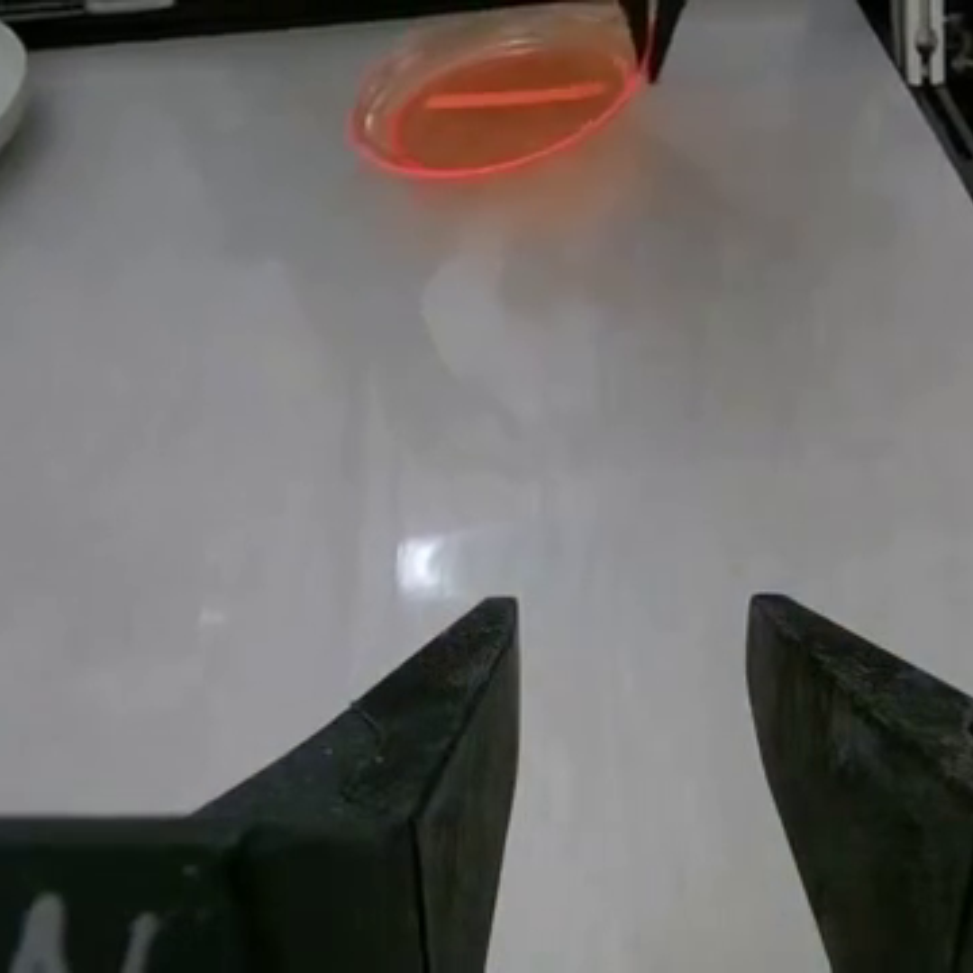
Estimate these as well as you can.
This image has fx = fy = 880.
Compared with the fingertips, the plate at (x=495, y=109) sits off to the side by 0.042 m left.
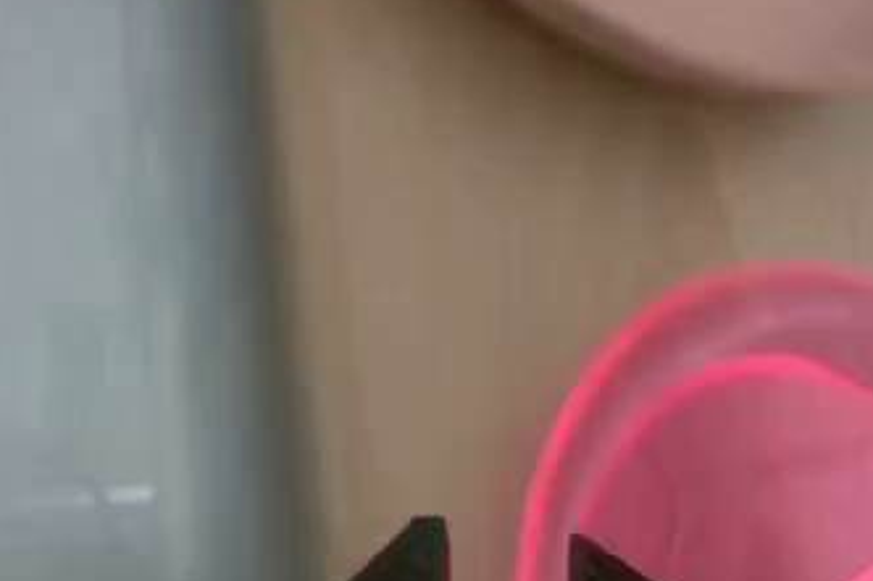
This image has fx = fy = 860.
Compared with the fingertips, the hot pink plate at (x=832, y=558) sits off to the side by 0.077 m right.
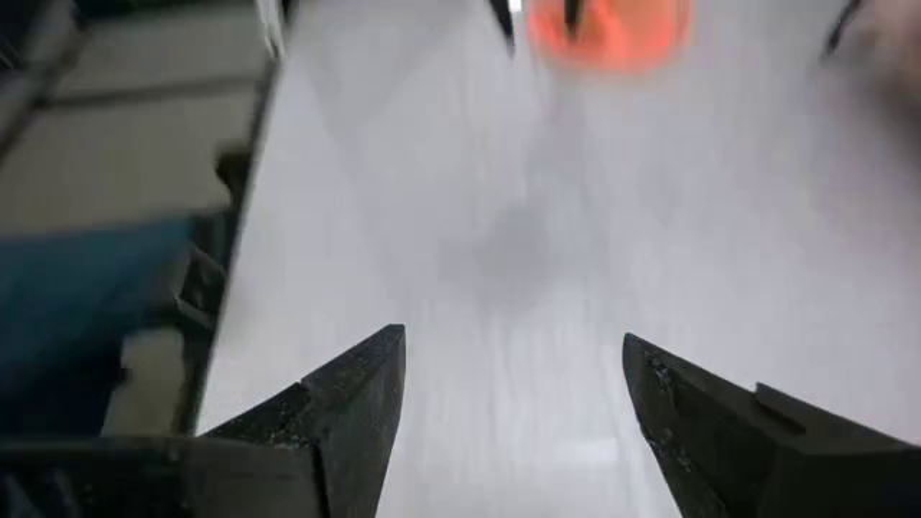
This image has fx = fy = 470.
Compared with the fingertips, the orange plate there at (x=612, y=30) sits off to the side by 0.134 m right.
